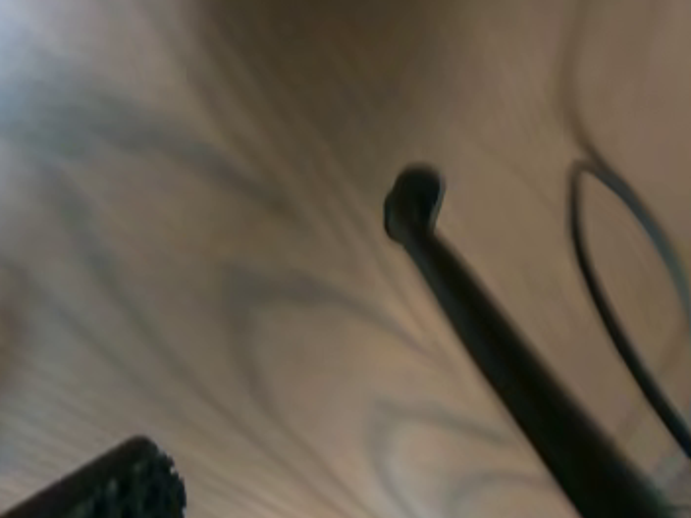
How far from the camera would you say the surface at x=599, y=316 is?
13.2 inches
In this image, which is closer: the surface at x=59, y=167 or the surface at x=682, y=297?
The surface at x=59, y=167
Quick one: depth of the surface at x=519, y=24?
8.8 inches
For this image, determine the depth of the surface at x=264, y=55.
8.1 inches
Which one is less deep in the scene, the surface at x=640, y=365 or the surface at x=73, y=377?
The surface at x=73, y=377
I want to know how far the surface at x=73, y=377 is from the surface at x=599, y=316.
9.9 inches
